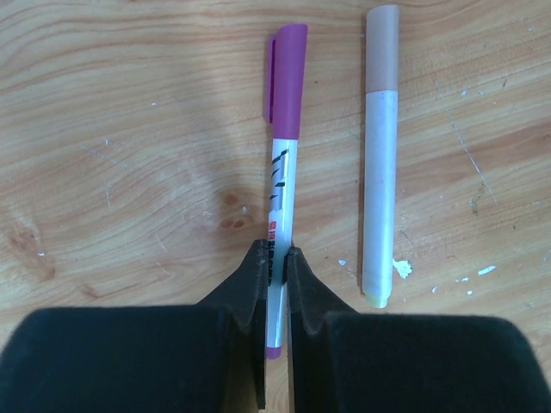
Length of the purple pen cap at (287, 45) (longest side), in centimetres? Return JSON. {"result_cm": 4.0}
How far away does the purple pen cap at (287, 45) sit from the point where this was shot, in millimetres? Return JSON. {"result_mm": 122}
